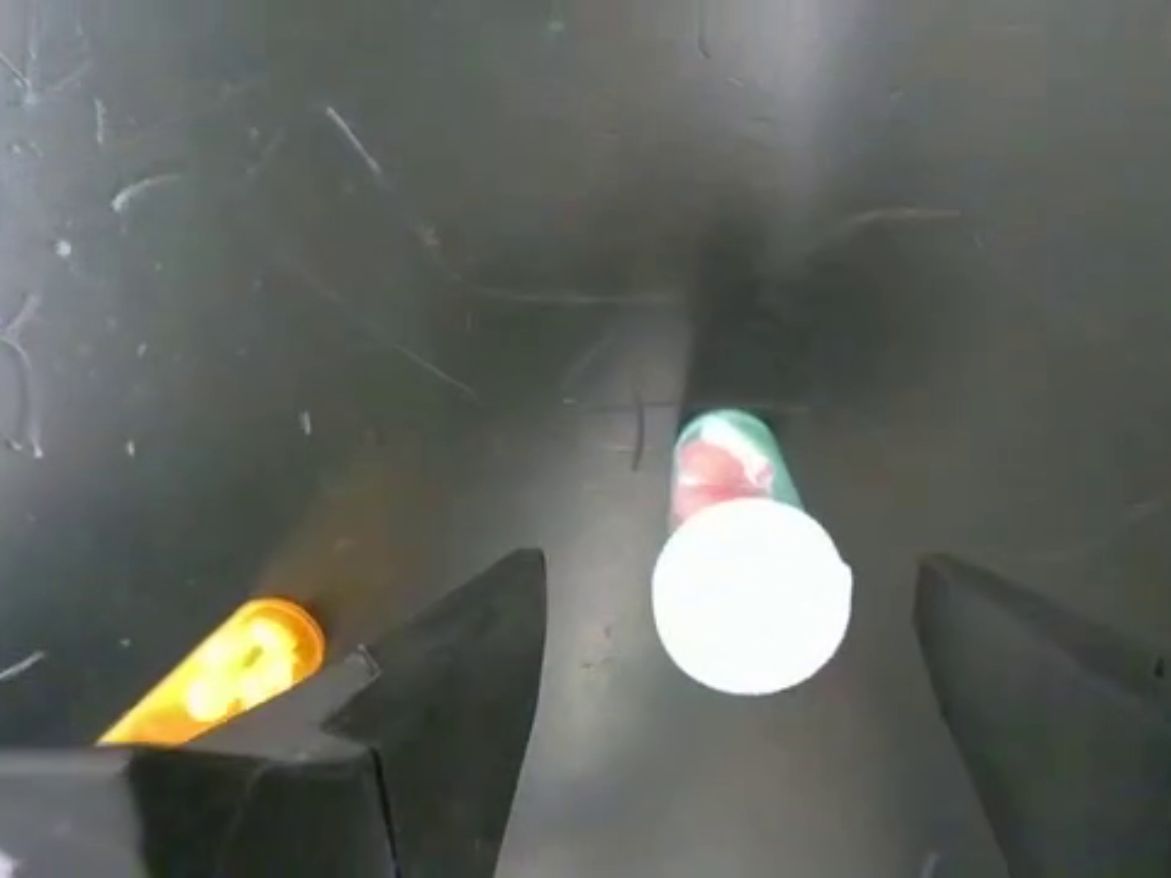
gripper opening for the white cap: 0.030 meters
